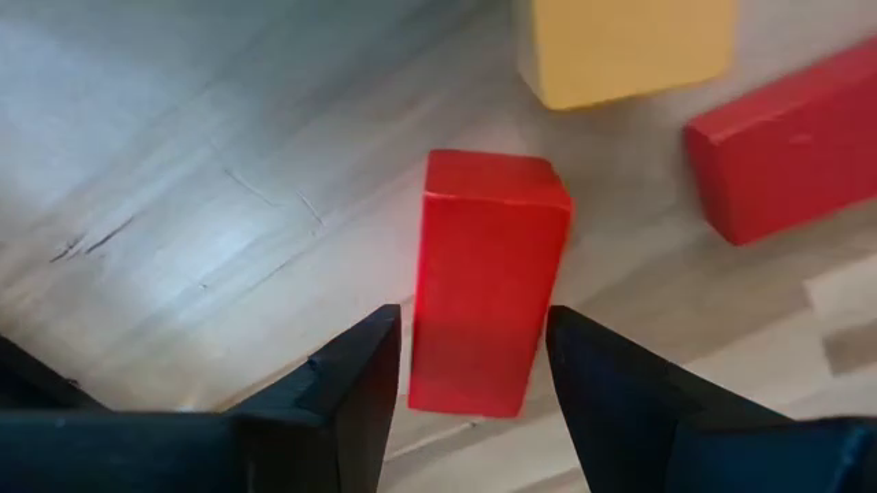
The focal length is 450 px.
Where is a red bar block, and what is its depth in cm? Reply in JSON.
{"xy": [483, 280], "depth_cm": 9.4}
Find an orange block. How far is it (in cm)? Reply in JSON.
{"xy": [631, 49], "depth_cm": 6.8}
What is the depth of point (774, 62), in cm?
9.5
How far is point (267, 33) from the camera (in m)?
0.095
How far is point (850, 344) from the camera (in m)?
0.133
